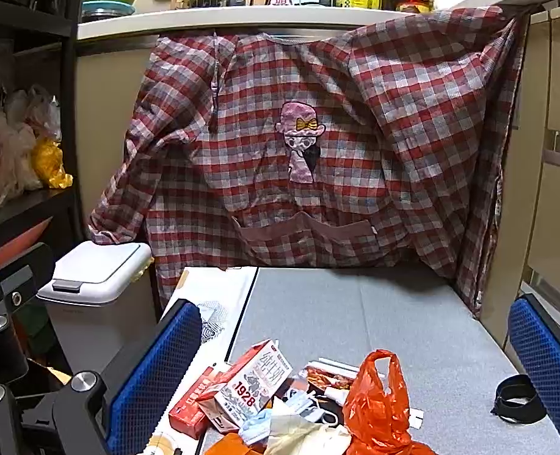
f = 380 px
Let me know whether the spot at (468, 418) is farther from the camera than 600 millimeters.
No
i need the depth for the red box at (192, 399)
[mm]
Roughly 377 millimeters
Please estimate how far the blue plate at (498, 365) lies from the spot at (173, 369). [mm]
I can't spot any blue plate.
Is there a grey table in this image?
Yes
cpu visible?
No
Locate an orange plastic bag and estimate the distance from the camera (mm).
(383, 415), 263 millimeters
